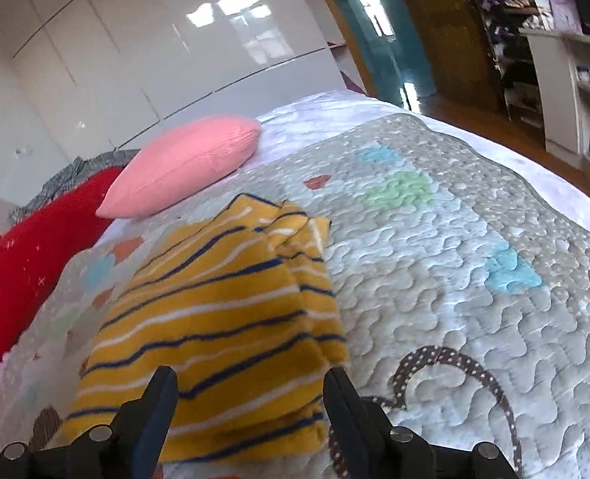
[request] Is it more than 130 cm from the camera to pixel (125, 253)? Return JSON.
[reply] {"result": false}
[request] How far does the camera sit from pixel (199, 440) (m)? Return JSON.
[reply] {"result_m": 0.152}
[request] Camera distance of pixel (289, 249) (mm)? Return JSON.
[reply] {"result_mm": 268}
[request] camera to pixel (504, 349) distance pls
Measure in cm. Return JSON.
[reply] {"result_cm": 15.2}
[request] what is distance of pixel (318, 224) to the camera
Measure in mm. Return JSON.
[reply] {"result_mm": 307}
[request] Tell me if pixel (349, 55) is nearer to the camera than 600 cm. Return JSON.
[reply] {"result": true}
